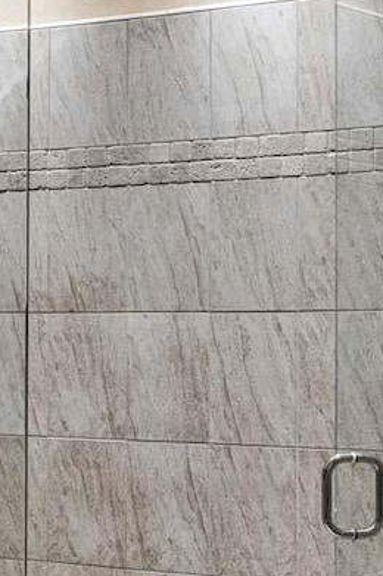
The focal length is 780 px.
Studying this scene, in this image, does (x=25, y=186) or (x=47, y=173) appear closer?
(x=25, y=186)

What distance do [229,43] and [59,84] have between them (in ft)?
1.46

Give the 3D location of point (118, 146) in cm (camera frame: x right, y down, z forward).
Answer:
(-19, -36, 202)

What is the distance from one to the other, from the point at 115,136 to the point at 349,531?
1093 mm

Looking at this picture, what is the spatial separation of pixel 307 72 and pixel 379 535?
1093 millimetres

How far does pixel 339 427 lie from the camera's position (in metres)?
1.69

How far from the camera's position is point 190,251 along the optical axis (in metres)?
1.99

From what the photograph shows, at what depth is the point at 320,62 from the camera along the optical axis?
6.48 feet

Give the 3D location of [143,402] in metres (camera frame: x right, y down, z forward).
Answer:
(-0.12, 0.29, 1.98)

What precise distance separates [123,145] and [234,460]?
84cm

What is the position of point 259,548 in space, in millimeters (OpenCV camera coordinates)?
(161, 633, 1930)

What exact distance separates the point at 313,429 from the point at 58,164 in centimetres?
92

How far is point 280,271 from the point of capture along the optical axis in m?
1.96

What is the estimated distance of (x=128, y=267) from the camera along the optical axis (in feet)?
6.57

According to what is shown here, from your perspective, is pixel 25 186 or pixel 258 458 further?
pixel 258 458

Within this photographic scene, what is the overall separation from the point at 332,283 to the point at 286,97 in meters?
0.47

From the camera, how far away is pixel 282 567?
6.31 feet

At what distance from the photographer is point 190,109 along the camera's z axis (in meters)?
2.01

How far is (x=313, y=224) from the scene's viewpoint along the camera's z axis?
1.96 metres

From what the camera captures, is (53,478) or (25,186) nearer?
(25,186)

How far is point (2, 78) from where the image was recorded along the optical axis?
116cm
